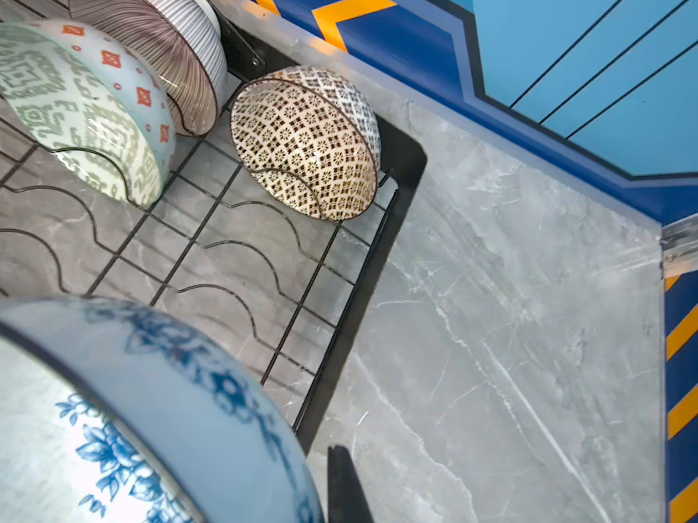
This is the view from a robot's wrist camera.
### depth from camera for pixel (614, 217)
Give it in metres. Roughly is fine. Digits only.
0.45

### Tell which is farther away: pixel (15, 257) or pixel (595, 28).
pixel (595, 28)

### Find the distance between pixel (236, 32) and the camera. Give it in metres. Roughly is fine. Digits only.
0.28

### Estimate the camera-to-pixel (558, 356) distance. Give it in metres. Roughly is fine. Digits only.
0.37

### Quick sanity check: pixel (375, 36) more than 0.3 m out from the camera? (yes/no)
Yes

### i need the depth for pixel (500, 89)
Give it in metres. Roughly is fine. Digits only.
0.42

